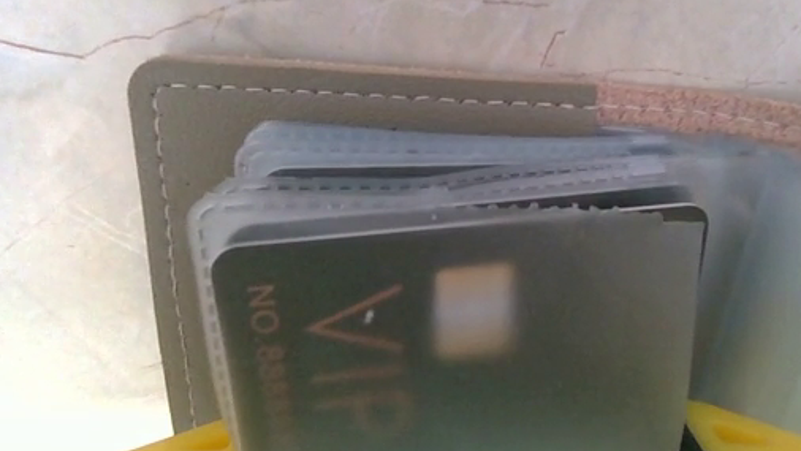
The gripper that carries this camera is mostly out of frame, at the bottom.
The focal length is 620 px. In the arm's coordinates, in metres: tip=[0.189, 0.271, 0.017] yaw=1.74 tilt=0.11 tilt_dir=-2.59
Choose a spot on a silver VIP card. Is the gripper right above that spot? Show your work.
Silver VIP card: pixel (469, 440)
Spot straight below the gripper: (471, 439)
Error right in the picture ≈ 0.001 m
Error up in the picture ≈ 0.018 m
Picture right, in the arm's axes = (cos(yaw), sin(yaw)) = (cos(1.74), sin(1.74)) = (-0.168, 0.986)
Picture up, in the arm's axes = (-sin(yaw), cos(yaw)) = (-0.986, -0.168)
Move = error right * picture right + error up * picture up = 0.001 * (-0.168, 0.986) + 0.018 * (-0.986, -0.168) = (-0.018, -0.002) m
Target = tip + move = (0.189, 0.271) + (-0.018, -0.002) = (0.171, 0.269) m
Distance to move = sqrt((-0.018)^2 + (-0.002)^2) = 0.018 m
Lined up (within 0.02 m)? 0.018 < 0.02, so yes
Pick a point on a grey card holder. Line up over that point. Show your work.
Grey card holder: pixel (168, 234)
Spot straight below the gripper: (471, 439)
Error right in the picture ≈ -0.041 m
Error up in the picture ≈ 0.031 m
Picture right, in the arm's axes = (cos(yaw), sin(yaw)) = (cos(1.74), sin(1.74)) = (-0.168, 0.986)
Picture up, in the arm's axes = (-sin(yaw), cos(yaw)) = (-0.986, -0.168)
Move = error right * picture right + error up * picture up = -0.041 * (-0.168, 0.986) + 0.031 * (-0.986, -0.168) = (-0.024, -0.046) m
Target = tip + move = (0.189, 0.271) + (-0.024, -0.046) = (0.165, 0.225) m
Distance to move = sqrt((-0.024)^2 + (-0.046)^2) = 0.052 m
Already lined up (within 0.02 m)? 0.052 >= 0.02, so no
